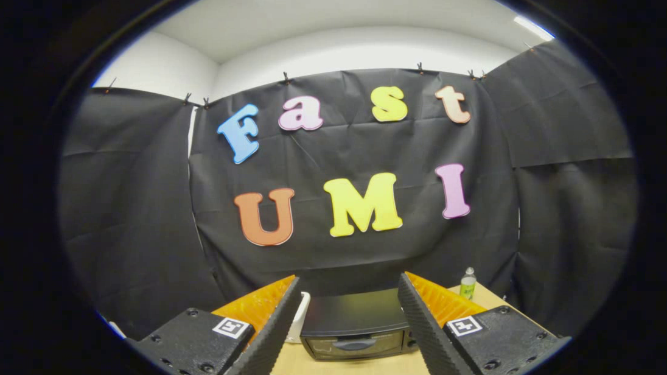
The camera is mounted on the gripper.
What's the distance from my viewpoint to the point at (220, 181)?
I'd estimate 89.9 centimetres.
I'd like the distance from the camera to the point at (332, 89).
The depth is 94.1 centimetres.
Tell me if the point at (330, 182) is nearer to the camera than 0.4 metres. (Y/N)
N
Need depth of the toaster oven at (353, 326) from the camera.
Roughly 36.1 centimetres.
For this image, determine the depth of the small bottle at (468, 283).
Close to 46.9 centimetres.
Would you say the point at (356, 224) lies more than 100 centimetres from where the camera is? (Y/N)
N
